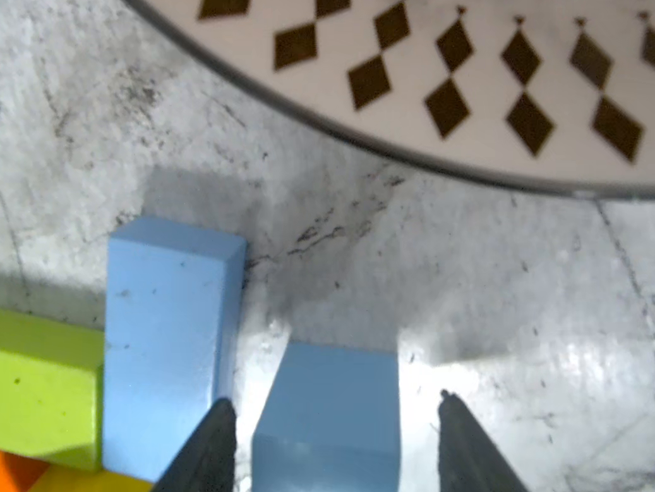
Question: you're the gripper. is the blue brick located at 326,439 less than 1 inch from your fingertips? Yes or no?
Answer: Yes

